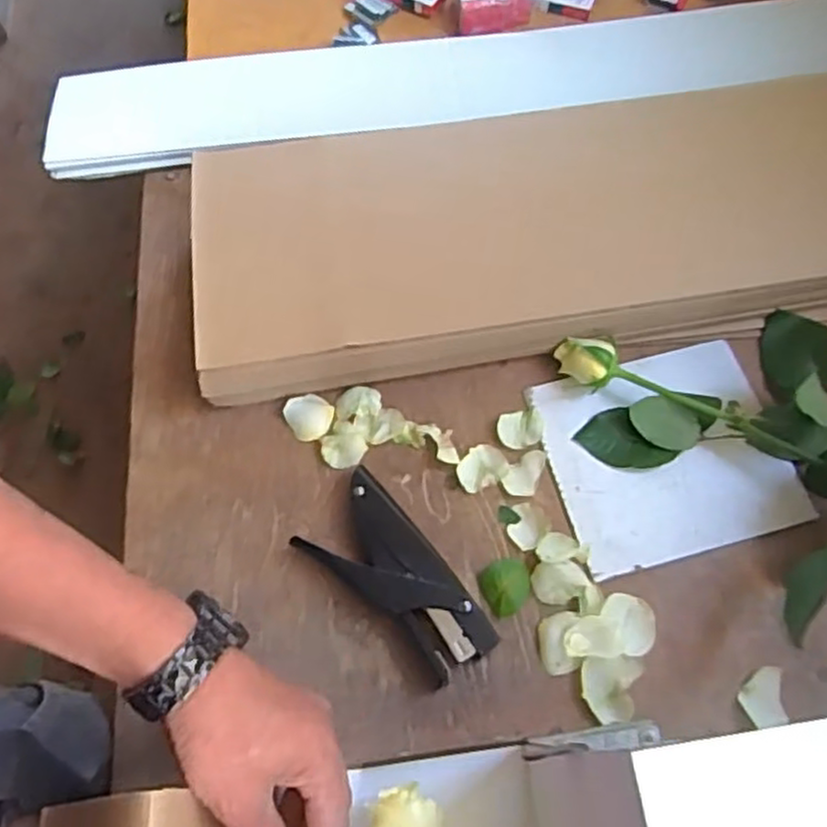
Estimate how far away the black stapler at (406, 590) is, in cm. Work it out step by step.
Edges: (346, 504), (495, 647)
True span: about 14.3 cm
Apparent span = sqrt((495 - 346)^2 + (647 - 504)^2) = 207 px
Focal length: about 720 px
Depth = focal length * true span / apparent span = 720 * 14.3 / 207 = 49.7 cm
